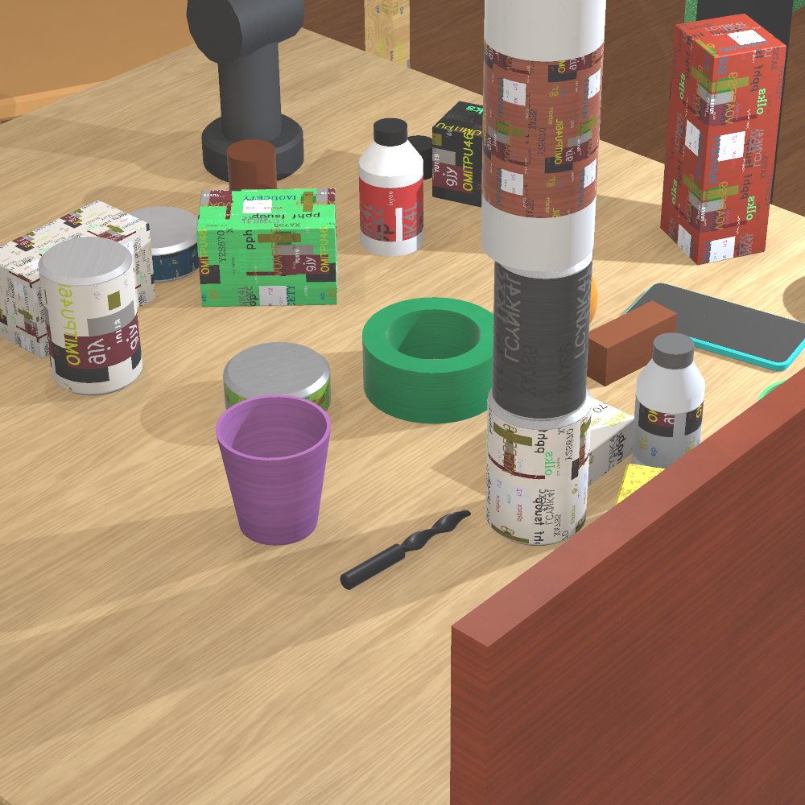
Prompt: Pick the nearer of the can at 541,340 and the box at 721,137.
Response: the can

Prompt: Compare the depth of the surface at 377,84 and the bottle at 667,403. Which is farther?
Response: the surface at 377,84

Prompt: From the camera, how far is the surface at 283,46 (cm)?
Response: approximately 220 centimeters

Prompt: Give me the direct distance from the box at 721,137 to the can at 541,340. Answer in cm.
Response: approximately 45 centimeters

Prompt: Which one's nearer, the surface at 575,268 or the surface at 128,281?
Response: the surface at 575,268

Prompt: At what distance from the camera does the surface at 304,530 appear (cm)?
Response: approximately 147 centimeters

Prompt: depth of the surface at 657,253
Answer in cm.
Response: approximately 182 centimeters

